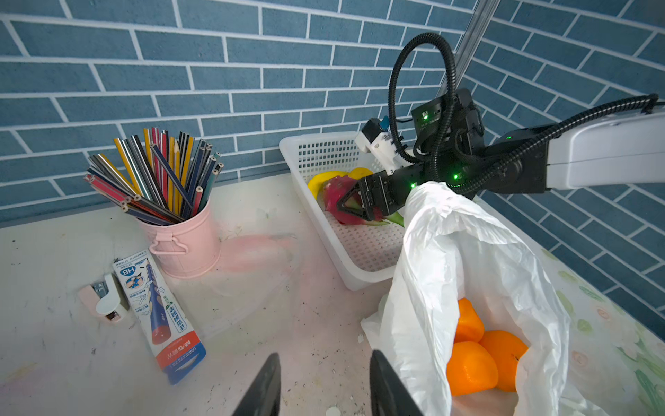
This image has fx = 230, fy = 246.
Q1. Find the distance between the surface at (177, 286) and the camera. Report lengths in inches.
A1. About 14.3 in.

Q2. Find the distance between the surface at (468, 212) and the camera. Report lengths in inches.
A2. About 7.0 in.

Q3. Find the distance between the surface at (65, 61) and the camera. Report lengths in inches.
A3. About 12.5 in.

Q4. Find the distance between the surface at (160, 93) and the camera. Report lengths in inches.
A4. About 15.3 in.

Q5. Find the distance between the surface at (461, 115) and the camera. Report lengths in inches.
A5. About 10.8 in.

